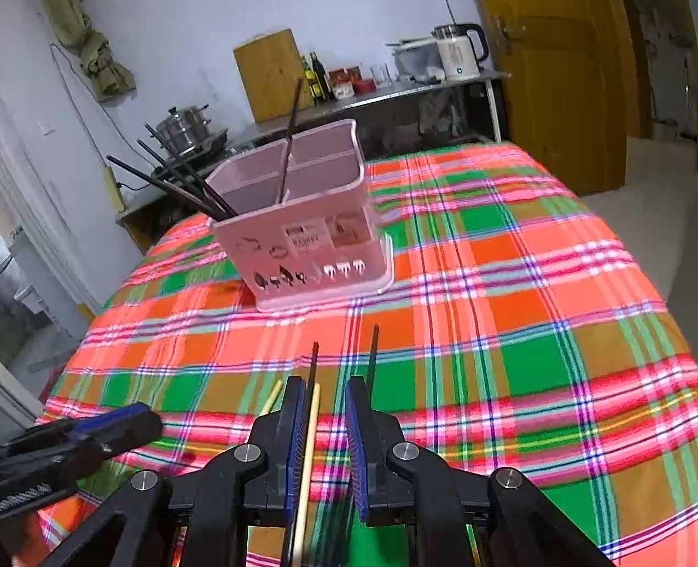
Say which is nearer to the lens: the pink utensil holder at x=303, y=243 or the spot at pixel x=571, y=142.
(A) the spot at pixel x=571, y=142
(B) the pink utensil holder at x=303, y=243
(B)
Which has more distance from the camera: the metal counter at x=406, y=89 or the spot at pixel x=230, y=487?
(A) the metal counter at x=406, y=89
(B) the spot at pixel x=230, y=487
(A)
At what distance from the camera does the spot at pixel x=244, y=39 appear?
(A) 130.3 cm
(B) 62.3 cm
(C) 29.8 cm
(A)
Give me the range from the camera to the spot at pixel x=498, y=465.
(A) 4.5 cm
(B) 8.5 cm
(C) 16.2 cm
(C)
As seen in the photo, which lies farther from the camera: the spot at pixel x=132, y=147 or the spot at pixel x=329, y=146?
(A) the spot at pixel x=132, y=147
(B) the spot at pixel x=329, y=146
(A)
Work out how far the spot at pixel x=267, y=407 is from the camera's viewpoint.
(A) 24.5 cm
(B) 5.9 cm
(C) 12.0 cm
(A)
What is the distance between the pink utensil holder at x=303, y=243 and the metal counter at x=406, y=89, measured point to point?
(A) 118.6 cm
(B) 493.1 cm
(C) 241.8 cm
(A)
